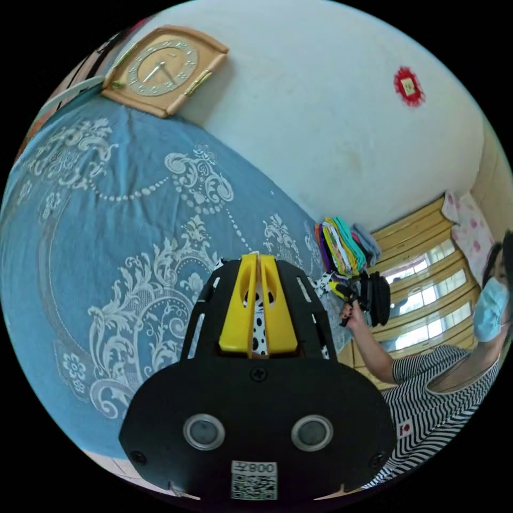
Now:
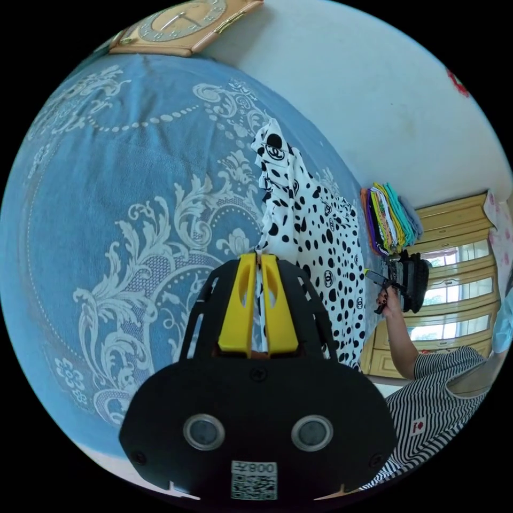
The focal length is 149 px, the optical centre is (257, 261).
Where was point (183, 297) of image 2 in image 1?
[159, 316]
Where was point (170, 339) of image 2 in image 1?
[150, 342]
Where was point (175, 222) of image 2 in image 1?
[154, 269]
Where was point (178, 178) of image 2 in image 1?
[155, 240]
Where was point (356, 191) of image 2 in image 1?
[309, 227]
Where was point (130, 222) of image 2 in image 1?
[127, 268]
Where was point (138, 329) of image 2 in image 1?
[130, 334]
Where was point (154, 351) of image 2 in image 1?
[140, 350]
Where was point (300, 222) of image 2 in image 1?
hidden
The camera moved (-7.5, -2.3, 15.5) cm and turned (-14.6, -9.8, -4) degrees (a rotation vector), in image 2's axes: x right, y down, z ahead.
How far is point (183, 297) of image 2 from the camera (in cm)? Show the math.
Same point in image 1: (159, 316)
Lens distortion: too large to triangulate
Estimated depth ≈ 21.6 cm
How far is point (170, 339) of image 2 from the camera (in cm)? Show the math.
Same point in image 1: (150, 342)
Lens distortion: too large to triangulate
Estimated depth ≈ 19.1 cm
